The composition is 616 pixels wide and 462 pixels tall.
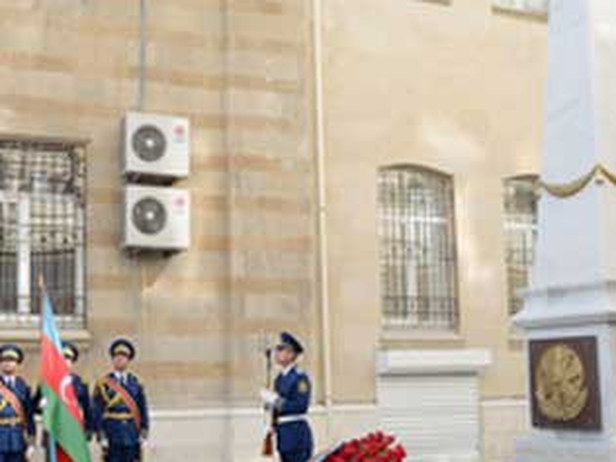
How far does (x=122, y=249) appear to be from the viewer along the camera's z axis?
1195 centimetres

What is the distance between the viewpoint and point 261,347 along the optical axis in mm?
12423

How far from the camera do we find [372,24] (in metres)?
14.1

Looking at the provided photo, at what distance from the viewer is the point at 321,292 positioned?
13.1 metres

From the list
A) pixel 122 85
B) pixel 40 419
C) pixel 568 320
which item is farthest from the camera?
pixel 122 85

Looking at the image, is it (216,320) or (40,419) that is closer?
(40,419)

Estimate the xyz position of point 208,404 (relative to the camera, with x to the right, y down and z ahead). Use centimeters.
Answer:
(-123, 213, 1208)

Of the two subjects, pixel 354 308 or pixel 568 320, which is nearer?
pixel 568 320

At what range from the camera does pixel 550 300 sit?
8.73 m

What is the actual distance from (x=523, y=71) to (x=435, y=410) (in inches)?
211

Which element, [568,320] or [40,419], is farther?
[40,419]

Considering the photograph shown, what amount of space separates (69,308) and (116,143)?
82.2 inches

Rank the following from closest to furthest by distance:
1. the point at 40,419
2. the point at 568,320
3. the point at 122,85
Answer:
1. the point at 568,320
2. the point at 40,419
3. the point at 122,85

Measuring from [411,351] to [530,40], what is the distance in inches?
212

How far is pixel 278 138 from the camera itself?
1299 centimetres

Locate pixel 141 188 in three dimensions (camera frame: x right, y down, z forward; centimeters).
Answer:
(-201, -51, 1192)

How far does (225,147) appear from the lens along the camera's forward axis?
41.7ft

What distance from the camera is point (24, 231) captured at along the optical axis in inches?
462

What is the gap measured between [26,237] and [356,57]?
17.1ft

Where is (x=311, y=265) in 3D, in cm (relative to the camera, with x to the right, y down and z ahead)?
(5, 45, 1298)

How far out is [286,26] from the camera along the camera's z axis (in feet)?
43.7

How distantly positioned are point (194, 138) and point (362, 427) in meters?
4.36

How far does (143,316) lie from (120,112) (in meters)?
2.53
